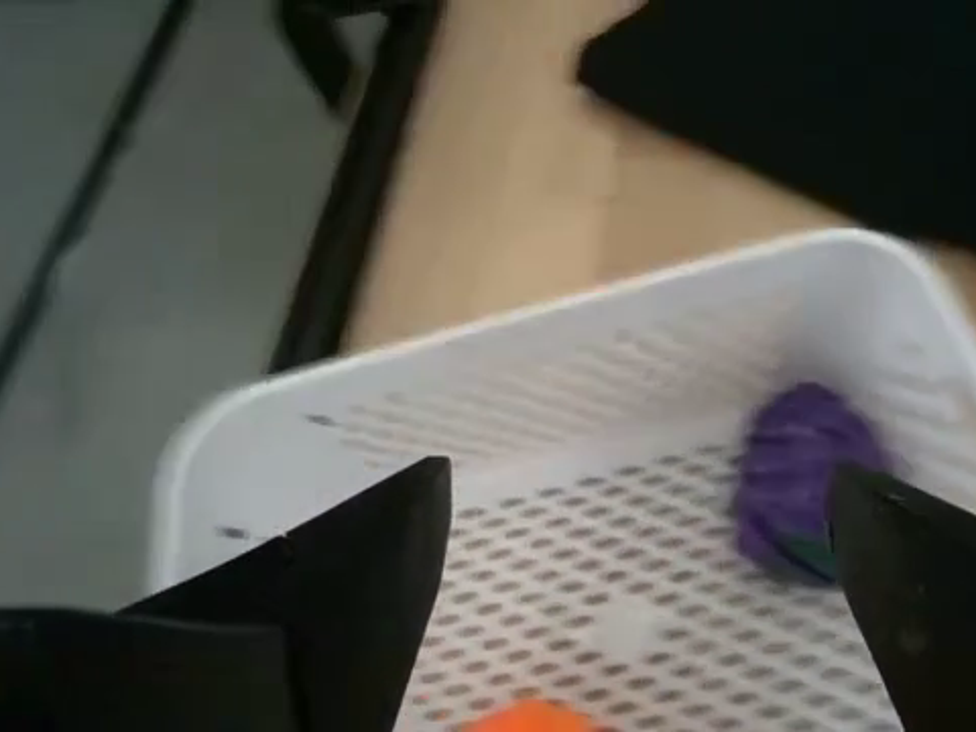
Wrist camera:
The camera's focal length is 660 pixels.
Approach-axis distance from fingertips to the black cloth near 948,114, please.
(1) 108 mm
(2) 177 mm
(2)
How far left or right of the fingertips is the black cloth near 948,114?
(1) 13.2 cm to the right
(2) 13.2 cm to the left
(1)
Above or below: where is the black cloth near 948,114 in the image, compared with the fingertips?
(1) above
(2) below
(1)
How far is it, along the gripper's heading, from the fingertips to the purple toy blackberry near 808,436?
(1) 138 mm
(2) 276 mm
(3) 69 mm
(3)
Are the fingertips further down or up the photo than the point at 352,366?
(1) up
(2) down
(2)
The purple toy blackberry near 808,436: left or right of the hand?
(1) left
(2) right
(2)
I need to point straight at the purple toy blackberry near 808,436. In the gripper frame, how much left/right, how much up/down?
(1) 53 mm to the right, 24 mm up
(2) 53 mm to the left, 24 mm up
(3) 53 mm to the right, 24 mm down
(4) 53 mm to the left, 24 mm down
(3)
